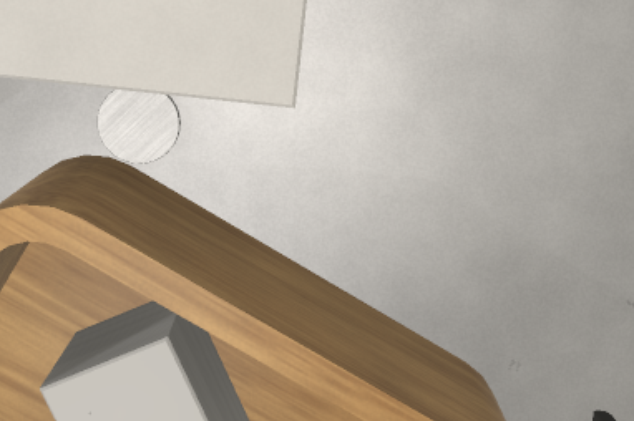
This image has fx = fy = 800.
in-plane offset from the gripper's centerline to the coin at (138, 125) (cm; count right and up as positive): (-3.8, 2.7)
the point at (611, 208) vertical displacement from fingertip boresight, wrist camera (cm; count up as positive): 0.4
lateral correction for the point at (611, 208): right
required lateral move for the tray at (224, 285): left
